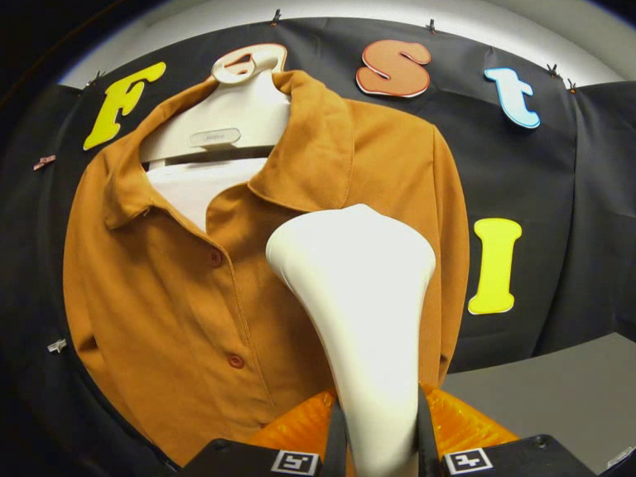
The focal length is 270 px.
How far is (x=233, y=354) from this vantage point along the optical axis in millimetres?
194

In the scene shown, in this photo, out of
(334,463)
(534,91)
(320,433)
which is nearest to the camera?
(334,463)

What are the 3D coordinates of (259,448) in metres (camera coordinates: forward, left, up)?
(0.061, 0.025, -0.075)

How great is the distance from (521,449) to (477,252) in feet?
2.44

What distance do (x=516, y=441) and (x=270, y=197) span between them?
0.649 feet

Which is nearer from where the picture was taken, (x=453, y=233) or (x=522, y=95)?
(x=453, y=233)

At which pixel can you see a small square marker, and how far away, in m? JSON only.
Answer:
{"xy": [295, 462], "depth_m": 0.054}

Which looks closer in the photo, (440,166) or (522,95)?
(440,166)

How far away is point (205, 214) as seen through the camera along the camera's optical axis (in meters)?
0.19

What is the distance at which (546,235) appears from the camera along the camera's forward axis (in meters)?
0.67

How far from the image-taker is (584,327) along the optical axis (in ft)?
1.83

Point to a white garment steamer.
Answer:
(360, 310)

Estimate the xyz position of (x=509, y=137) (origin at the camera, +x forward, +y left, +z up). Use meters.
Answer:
(0.629, -0.552, 0.389)

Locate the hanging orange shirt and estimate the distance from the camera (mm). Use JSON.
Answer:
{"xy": [178, 310], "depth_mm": 209}

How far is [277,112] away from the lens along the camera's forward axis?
0.21 metres

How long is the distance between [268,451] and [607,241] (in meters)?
1.08

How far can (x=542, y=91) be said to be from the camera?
59.9 cm

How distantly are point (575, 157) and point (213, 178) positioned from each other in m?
1.15

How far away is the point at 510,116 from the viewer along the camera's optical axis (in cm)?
60.5

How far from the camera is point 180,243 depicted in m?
0.20
